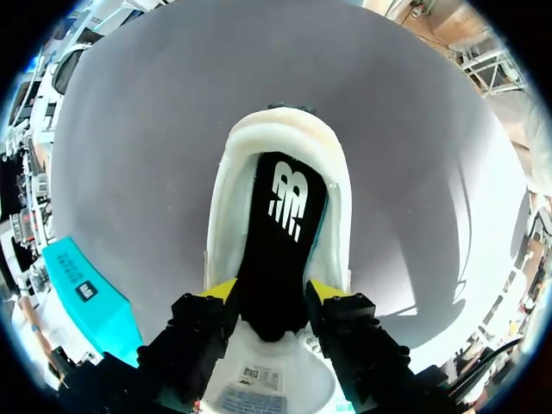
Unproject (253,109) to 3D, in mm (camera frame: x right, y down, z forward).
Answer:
(-22, -105, 167)

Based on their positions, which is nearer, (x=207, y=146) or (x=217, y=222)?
(x=217, y=222)

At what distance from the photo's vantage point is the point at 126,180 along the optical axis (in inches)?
8.10

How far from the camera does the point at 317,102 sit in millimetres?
157

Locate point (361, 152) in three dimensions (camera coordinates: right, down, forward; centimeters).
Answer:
(8.9, -6.0, 16.3)

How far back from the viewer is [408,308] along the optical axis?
0.643 ft

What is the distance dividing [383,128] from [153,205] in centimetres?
29.3

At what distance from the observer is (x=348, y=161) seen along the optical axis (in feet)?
0.549

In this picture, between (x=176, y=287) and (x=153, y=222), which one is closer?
(x=153, y=222)

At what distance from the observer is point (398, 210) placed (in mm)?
170

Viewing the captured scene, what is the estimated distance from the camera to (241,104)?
0.167 m

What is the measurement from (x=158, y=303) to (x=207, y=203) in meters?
0.230

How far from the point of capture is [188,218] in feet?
0.666

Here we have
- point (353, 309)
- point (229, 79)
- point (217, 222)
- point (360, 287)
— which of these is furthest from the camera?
point (360, 287)

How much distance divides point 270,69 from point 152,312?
1.465 feet

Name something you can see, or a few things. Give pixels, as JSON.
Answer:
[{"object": "black insole", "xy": [280, 233]}, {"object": "tongue", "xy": [254, 384]}]

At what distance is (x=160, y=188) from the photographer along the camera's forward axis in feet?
0.655

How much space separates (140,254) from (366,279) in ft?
1.090
